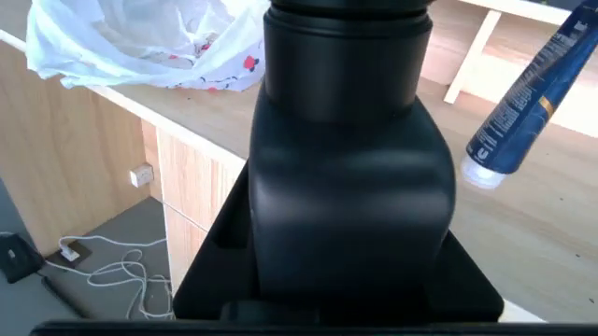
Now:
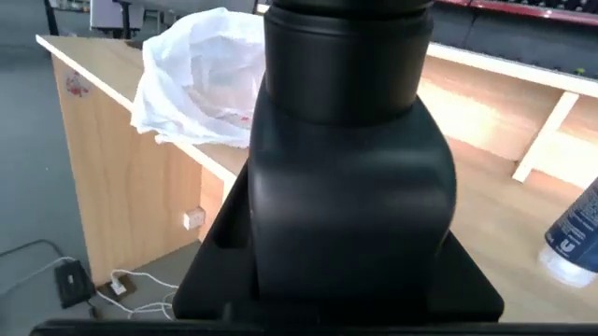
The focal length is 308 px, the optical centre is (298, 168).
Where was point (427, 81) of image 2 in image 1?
hidden
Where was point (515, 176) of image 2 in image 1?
[446, 99]
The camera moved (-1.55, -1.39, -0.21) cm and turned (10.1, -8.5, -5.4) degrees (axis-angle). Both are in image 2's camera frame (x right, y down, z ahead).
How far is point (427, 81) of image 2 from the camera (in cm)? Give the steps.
Same point in image 1: hidden, so can't triangulate
Estimated depth ≈ 53.7 cm
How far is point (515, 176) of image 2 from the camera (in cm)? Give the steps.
Same point in image 1: (446, 99)
Lens distortion: small
Corrected for the turn = (446, 99) rotated by (-10.1, 8.5, 5.4) degrees = (507, 168)
Shift in x = 507 - 515 = -8 px, too small to triangulate
Estimated depth ≈ 44.5 cm
